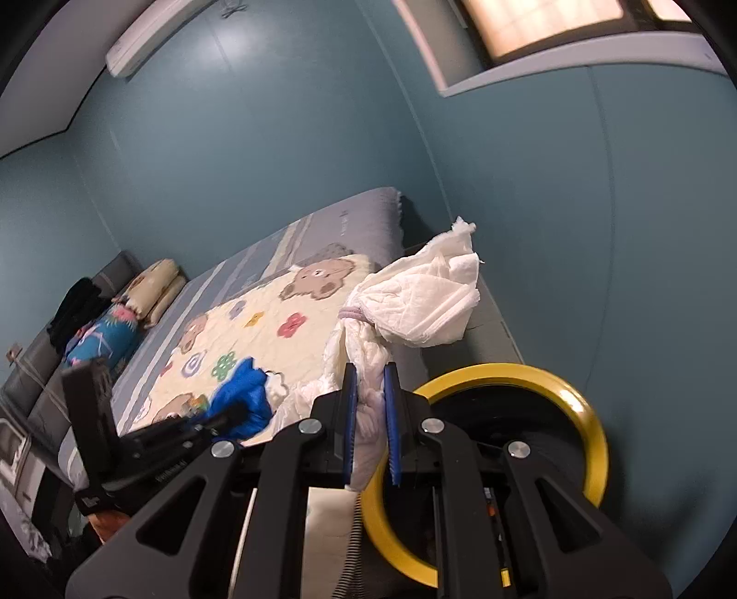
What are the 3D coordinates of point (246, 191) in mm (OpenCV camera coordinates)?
(-818, -701, 1651)

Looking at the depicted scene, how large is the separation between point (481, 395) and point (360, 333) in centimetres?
27.9

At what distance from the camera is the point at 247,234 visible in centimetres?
183.4

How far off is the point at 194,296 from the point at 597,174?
6.328 feet

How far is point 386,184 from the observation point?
161.9cm

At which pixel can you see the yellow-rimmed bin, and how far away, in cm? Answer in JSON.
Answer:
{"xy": [585, 406], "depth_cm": 22.4}

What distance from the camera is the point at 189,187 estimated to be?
5.264 feet

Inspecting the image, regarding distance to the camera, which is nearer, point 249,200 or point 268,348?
point 268,348

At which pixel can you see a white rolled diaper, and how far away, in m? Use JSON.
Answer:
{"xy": [415, 300], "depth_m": 0.121}

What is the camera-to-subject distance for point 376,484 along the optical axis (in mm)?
268

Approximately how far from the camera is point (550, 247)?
0.413 m

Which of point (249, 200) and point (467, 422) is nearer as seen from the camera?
point (467, 422)

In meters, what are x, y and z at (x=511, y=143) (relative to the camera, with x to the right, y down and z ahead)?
(0.249, -0.274, 0.401)

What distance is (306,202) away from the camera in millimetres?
1702

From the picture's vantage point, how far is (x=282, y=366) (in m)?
0.550

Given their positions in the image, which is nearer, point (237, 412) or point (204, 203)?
point (237, 412)

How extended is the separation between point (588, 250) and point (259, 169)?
178.3 centimetres

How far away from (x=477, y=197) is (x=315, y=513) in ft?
3.022

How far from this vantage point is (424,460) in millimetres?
69
